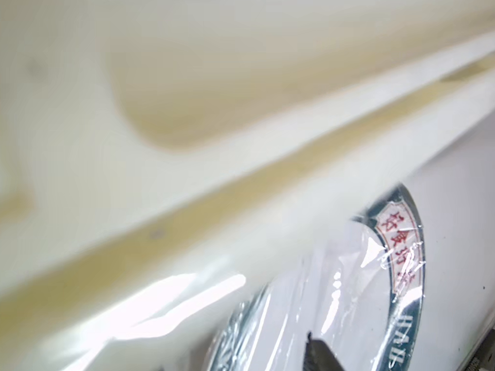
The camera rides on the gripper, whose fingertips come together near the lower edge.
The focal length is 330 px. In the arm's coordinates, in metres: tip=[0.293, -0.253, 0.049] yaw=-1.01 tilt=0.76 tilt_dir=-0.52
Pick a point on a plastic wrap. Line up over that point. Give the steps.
Plastic wrap: at (350, 297)
Where the gripper would land: (178, 308)
Error right in the picture ≈ 0.114 m
Error up in the picture ≈ -0.034 m, after correcting for the viewing angle (in raw pixels, the point is above the landing spot)
Picture right, in the arm's axes = (cos(yaw), sin(yaw)) = (cos(-1.01), sin(-1.01)) = (0.532, -0.847)
Picture up, in the arm's axes = (-sin(yaw), cos(yaw)) = (0.847, 0.532)
Move = error right × picture right + error up × picture up = 0.114 × (0.532, -0.847) + (-0.034) × (0.847, 0.532) = (0.032, -0.115) m
Goal = tip + move = (0.293, -0.253) + (0.032, -0.115) = (0.325, -0.368) m
Length of the move = √(0.032² + (-0.115)²) = 0.119 m
Lined up to begin with (within 0.02 m)? 0.119 ≥ 0.02, so no
